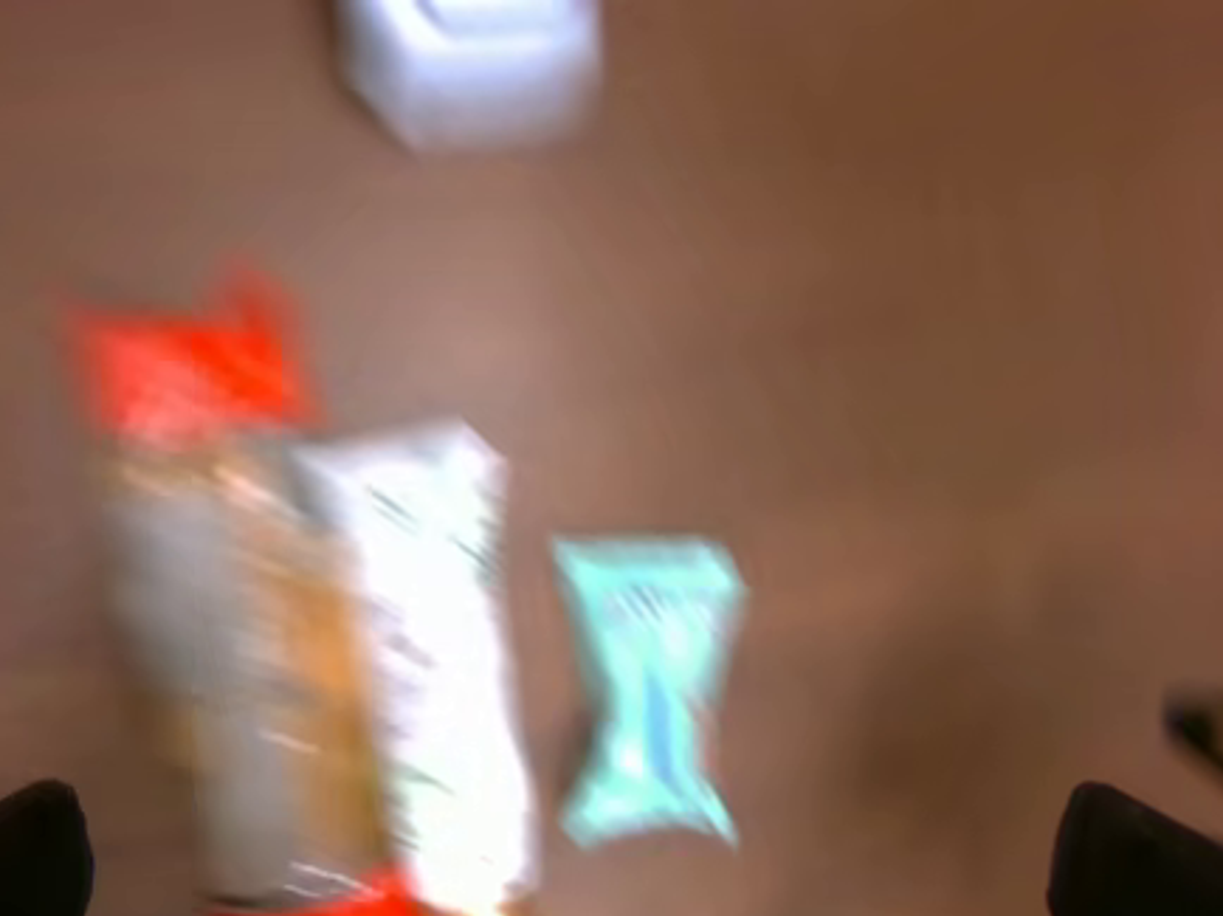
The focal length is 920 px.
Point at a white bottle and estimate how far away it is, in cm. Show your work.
Position in the image: (474, 71)
Edges: (350, 74), (598, 74)
Size in pixels = 598 − 350 = 248 px
True size ≈ 11.5 cm
Depth = focal length × true size / size in pixels = 920 × 11.5 / 248 = 42.7 cm
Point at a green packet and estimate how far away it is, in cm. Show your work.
Position in the image: (655, 590)
Edges: (648, 538), (657, 826)
Size in pixels = √((657 − 648)² + (826 − 538)²) = 288 px
True size ≈ 13.2 cm
Depth = focal length × true size / size in pixels = 920 × 13.2 / 288 = 42.2 cm
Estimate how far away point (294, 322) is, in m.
0.39
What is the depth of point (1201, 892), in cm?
7.2
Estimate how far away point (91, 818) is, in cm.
36.0
